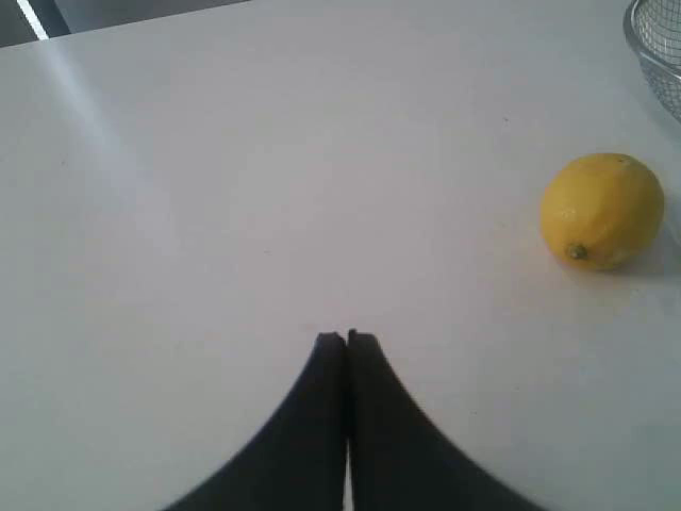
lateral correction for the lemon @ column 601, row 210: right
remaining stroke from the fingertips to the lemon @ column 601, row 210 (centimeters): 13.3
